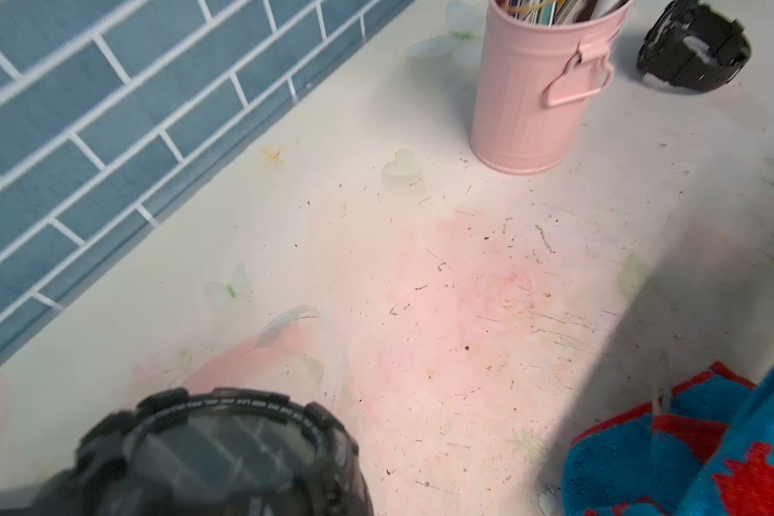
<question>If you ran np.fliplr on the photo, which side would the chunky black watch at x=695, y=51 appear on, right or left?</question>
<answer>left</answer>
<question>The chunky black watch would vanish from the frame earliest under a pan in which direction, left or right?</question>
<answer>left</answer>
